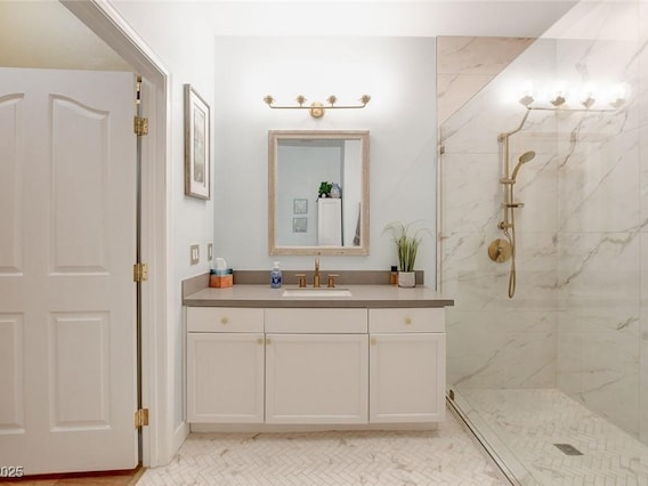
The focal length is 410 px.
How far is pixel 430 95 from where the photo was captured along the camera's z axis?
285 centimetres

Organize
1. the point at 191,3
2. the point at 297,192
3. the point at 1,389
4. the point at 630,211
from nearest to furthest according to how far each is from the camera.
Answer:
the point at 630,211, the point at 1,389, the point at 191,3, the point at 297,192

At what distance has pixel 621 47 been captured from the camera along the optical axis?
4.83ft

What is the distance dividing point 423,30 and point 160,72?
1755 mm

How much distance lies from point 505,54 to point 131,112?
245 centimetres

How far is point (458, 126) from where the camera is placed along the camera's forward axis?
265 centimetres

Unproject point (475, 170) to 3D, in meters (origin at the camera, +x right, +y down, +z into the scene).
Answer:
(0.89, -0.43, 2.44)

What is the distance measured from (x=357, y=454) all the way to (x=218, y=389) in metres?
0.80

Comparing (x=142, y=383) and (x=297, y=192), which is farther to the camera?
(x=297, y=192)

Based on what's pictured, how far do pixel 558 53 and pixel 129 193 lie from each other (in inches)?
78.4

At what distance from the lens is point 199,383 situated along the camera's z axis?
221 centimetres

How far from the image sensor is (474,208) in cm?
248

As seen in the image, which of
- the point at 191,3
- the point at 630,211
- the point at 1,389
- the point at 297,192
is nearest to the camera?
the point at 630,211

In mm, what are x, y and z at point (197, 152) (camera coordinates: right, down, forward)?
(-733, -527, 2408)

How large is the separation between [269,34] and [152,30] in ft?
3.84

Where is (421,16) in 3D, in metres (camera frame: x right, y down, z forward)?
(0.60, -1.40, 2.57)

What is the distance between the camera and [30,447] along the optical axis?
1879 millimetres

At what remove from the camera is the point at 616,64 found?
1.48m

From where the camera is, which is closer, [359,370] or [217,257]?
[359,370]

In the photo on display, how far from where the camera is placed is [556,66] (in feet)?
5.69

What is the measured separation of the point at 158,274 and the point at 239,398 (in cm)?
80

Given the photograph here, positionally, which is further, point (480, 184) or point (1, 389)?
point (480, 184)

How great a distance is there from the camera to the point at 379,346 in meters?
2.22
